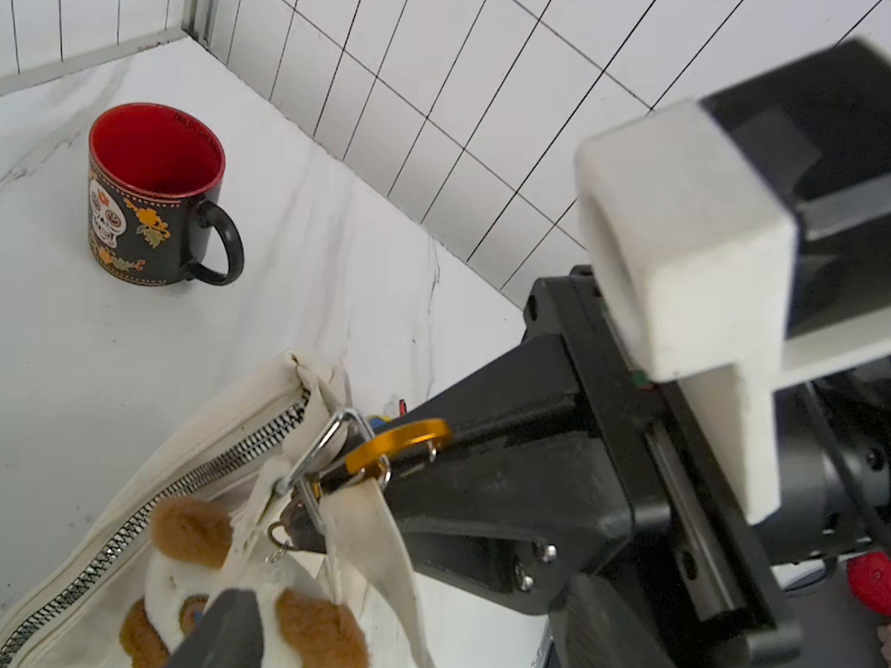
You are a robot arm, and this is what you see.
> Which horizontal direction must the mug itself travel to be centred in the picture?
right
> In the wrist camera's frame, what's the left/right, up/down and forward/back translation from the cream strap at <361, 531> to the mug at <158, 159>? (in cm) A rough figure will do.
left 20, up 16 and forward 36
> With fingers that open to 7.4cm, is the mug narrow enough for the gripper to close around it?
no
